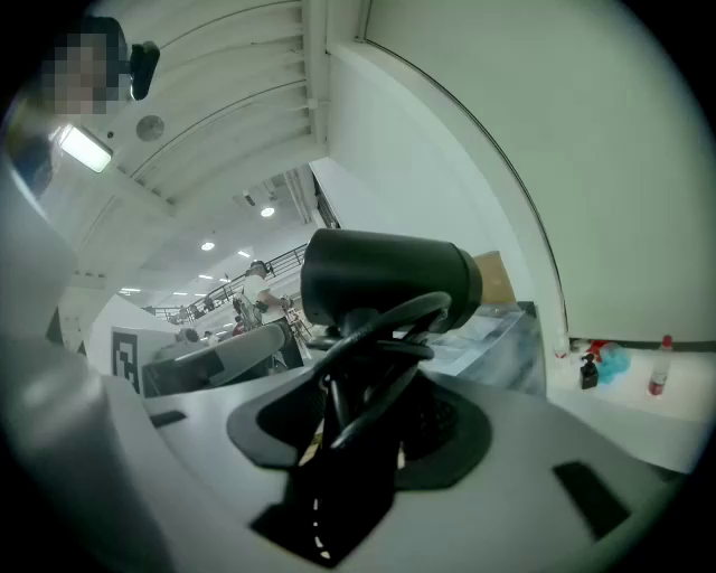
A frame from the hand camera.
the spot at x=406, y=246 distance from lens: 0.110 m
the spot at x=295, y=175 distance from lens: 3.871 m
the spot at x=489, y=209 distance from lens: 0.470 m
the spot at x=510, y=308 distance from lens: 0.470 m
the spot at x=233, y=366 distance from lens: 0.112 m
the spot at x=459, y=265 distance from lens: 0.107 m
